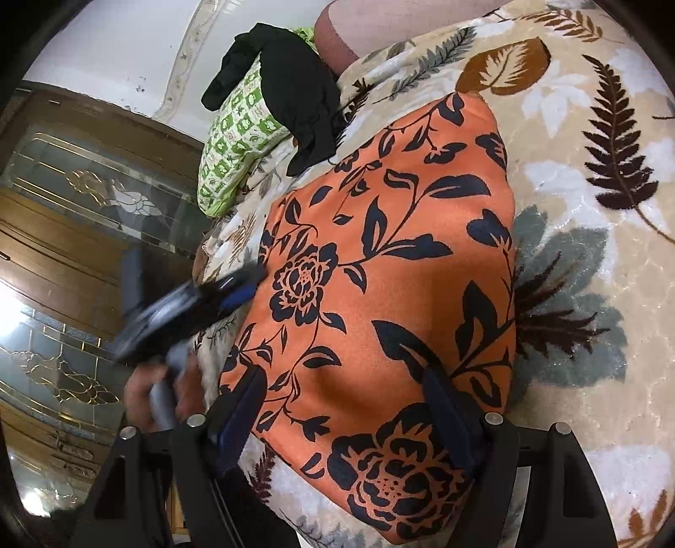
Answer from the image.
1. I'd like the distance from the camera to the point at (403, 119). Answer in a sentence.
In camera coordinates, the point at (403, 119) has a depth of 16.2 cm.
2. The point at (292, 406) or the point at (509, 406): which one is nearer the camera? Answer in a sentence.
Between the point at (292, 406) and the point at (509, 406), the one that comes first in depth is the point at (509, 406).
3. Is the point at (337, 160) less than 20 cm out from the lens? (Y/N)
N
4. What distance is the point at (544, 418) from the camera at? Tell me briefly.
The point at (544, 418) is at a depth of 9.2 cm.
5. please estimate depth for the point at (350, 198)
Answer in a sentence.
From the lens, the point at (350, 198) is about 18.3 cm away.
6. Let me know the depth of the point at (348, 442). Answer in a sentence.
Along the camera's viewing axis, the point at (348, 442) is 11.9 cm out.
